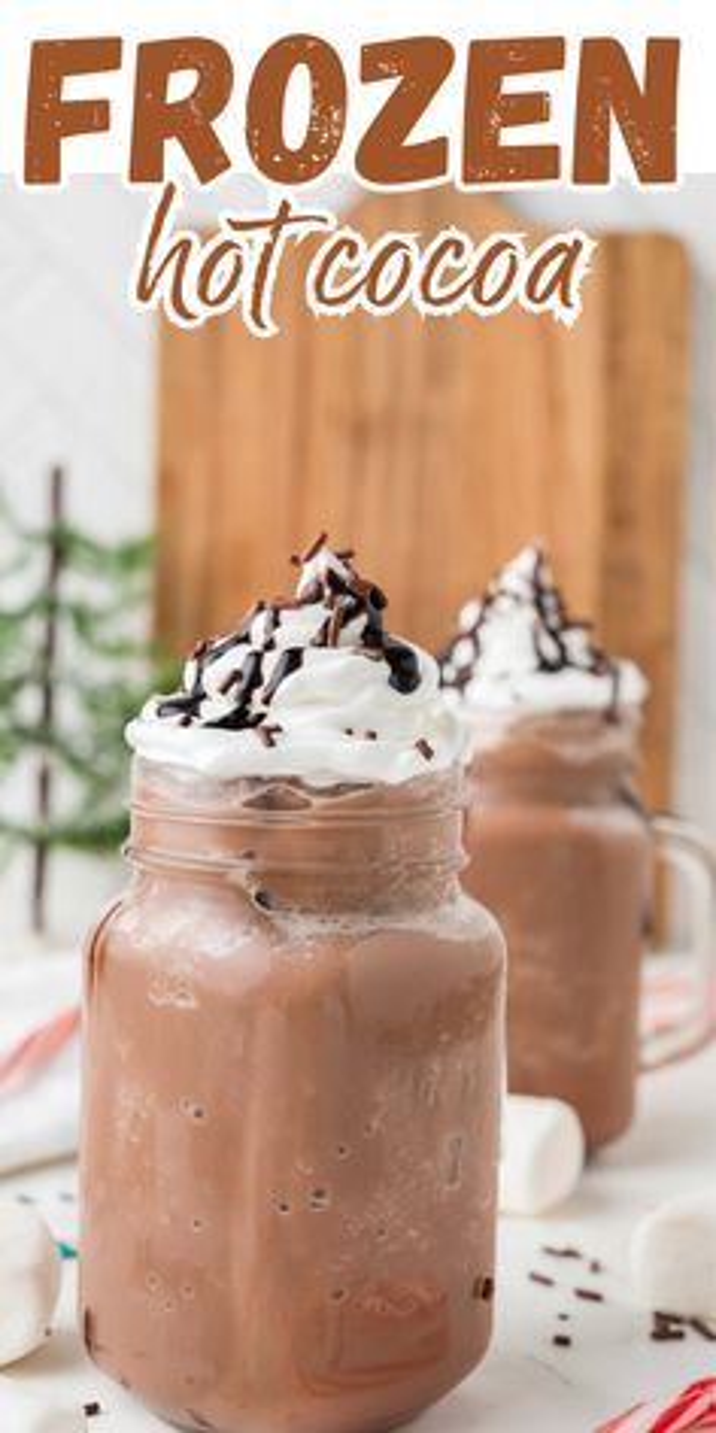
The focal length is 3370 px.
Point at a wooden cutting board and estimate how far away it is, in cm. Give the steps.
Location: (438, 447)
Edge pixels: (165, 459), (681, 441)
Size in pixels = sqrt((681 - 165)^2 + (459 - 441)^2) = 516 px
Physical size ≈ 19.0 cm
Distance = focal length * physical size / size in pixels = 3370 * 19.0 / 516 = 124.1 cm
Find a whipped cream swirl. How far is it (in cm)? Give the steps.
Location: (307, 690)
Edge pixels: (128, 727), (438, 675)
Size in pixels = sqrt((438 - 128)^2 + (727 - 675)^2) = 314 px
Physical size ≈ 6.8 cm
Distance = focal length * physical size / size in pixels = 3370 * 6.8 / 314 = 73.0 cm
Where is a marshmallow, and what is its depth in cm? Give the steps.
Location: (538, 1155)
Edge pixels: (532, 1212), (547, 1100)
Size in pixels = sqrt((547 - 532)^2 + (1212 - 1100)^2) = 113 px
Physical size ≈ 2.9 cm
Distance = focal length * physical size / size in pixels = 3370 * 2.9 / 113 = 86.5 cm
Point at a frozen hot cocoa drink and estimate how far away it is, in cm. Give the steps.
Location: (559, 839)
Edge pixels: (523, 554), (596, 1143)
Size in pixels = sqrt((596 - 523)^2 + (1143 - 554)^2) = 594 px
Physical size ≈ 15.8 cm
Distance = focal length * physical size / size in pixels = 3370 * 15.8 / 594 = 89.6 cm
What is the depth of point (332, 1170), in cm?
71.4
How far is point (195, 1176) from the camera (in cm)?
72.0
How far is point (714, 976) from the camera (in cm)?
97.8
